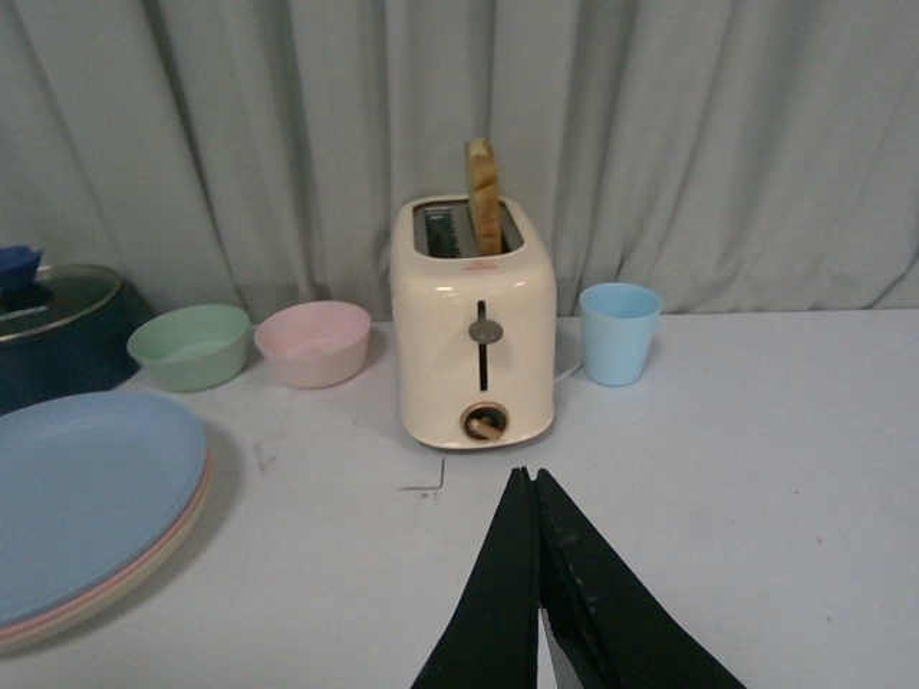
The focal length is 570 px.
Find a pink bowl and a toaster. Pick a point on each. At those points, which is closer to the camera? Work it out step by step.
Pink bowl: at (310, 343), depth ≈ 63.6 cm
Toaster: at (474, 316), depth ≈ 41.5 cm
Compare the depths: 41.5 < 63.6
Closer to the camera: toaster
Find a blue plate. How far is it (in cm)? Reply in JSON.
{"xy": [101, 467], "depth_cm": 47.2}
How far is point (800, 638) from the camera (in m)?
0.347
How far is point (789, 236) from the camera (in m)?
0.613
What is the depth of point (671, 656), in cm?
6.0
